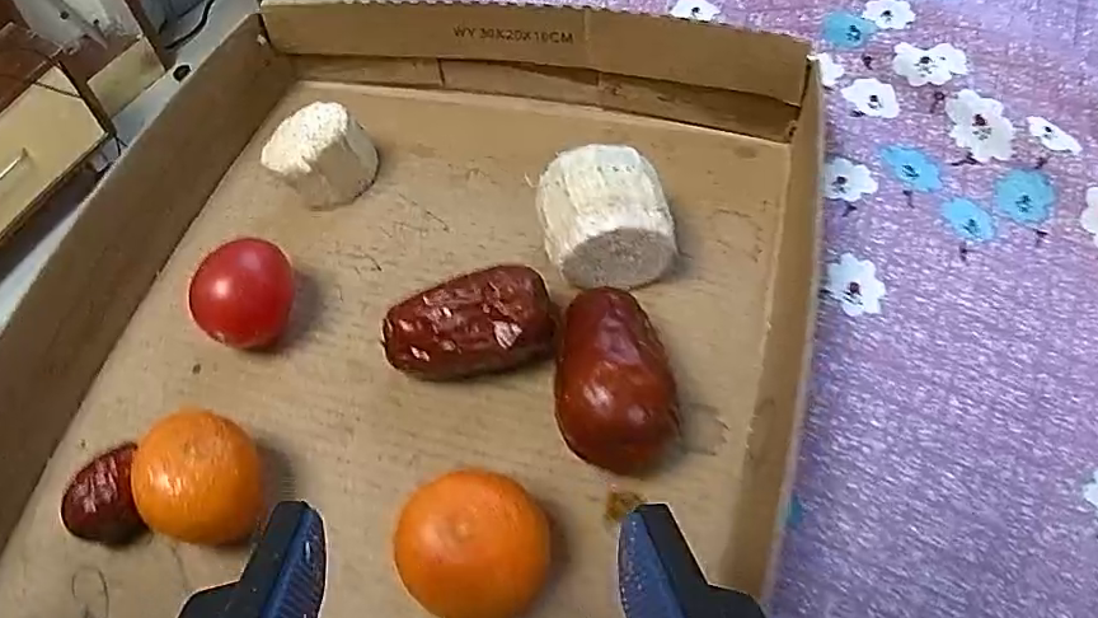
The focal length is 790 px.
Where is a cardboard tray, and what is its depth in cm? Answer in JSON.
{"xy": [468, 96], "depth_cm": 27.5}
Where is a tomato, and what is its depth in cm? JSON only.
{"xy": [242, 290], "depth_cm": 20.6}
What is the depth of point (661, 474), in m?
0.18
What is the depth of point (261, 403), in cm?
21.3
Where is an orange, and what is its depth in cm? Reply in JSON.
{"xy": [468, 532], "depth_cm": 15.6}
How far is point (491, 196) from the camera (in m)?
0.24
